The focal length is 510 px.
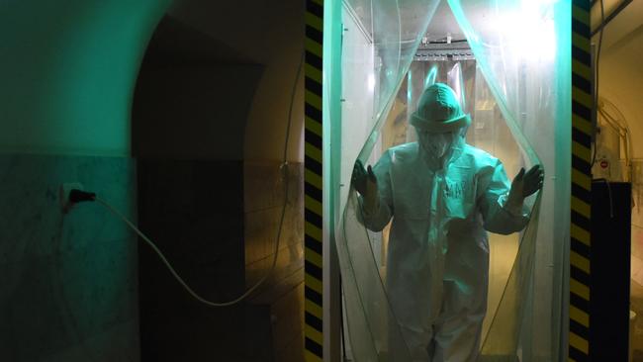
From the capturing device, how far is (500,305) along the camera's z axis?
217 cm

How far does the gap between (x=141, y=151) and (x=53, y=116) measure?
1.40 m

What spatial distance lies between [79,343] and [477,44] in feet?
7.64

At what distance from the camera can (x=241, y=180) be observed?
11.4 feet

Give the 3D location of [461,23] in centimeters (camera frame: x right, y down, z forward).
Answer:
(60, -67, 217)

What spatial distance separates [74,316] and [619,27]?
14.8 ft

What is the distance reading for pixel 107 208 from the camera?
271cm

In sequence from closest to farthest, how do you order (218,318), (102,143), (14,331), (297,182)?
(14,331) < (102,143) < (218,318) < (297,182)

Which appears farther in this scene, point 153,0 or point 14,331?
point 153,0

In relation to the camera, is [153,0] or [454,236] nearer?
[454,236]

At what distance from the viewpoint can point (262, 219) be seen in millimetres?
3816

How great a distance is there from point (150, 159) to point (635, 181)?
541 centimetres

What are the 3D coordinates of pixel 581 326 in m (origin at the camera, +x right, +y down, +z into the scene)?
(1.07, 0.60, 2.10)

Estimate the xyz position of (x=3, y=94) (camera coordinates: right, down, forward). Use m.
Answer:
(-1.28, -0.35, 2.04)

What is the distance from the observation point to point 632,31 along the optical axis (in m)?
4.39

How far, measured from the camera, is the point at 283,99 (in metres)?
4.12

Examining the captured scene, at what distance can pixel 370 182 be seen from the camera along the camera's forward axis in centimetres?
216

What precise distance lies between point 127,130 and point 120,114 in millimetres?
103

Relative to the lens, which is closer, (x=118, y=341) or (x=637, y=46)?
(x=118, y=341)

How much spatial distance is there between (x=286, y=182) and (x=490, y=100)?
1767 millimetres

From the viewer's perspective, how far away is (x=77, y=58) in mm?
2465

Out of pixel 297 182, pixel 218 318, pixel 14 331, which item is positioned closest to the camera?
pixel 14 331

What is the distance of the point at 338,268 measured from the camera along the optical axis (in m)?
2.37
